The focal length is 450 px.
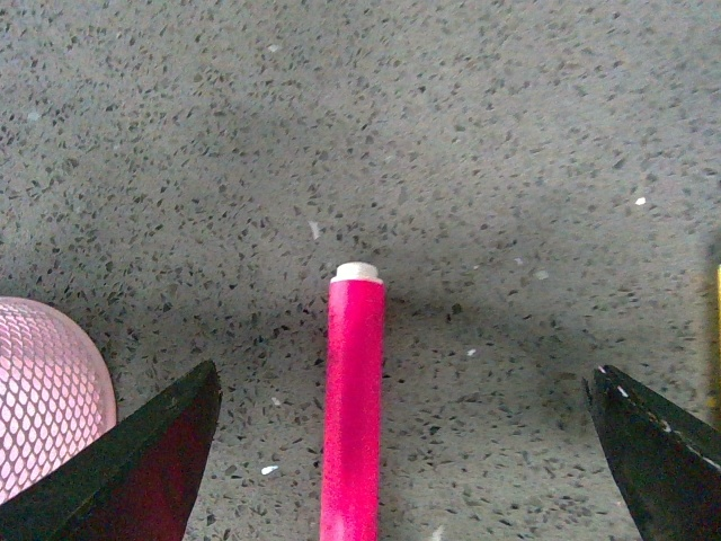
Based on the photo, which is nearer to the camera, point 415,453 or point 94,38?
point 415,453

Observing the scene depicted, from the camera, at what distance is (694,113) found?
0.143 m

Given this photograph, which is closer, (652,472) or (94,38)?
(652,472)

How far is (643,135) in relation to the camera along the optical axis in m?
0.143

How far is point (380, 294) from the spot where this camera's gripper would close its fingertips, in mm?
35

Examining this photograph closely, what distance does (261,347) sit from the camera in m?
0.137

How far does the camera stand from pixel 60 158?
0.152 metres

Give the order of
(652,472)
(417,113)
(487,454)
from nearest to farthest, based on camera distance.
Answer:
(652,472), (487,454), (417,113)

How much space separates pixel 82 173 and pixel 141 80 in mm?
38

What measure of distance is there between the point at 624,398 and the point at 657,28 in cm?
13.4

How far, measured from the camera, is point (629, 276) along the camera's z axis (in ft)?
0.443

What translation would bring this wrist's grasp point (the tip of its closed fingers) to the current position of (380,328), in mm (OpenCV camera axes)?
(-2, -7, 30)

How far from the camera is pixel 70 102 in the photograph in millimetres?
156

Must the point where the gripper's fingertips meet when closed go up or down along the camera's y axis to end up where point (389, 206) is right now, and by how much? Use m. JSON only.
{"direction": "up", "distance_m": 0.045}

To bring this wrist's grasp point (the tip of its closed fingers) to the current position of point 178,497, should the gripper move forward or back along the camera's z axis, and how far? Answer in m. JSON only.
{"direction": "back", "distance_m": 0.018}

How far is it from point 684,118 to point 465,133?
0.070m

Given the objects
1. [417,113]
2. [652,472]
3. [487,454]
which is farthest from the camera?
[417,113]

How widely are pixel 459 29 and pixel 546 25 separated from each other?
3.0 cm

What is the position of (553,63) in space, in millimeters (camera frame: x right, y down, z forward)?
(65, -71, 150)

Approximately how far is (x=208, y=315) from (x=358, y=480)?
67mm

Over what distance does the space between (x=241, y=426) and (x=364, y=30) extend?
0.451ft

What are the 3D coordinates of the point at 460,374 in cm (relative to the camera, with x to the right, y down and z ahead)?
(3.0, 2.9, 13.3)

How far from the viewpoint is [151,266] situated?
14.3 centimetres

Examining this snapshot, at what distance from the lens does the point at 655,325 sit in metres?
0.132

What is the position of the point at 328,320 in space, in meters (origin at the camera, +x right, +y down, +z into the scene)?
(-0.010, 0.013, 0.132)

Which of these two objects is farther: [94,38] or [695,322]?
[94,38]

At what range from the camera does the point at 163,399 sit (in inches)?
3.29
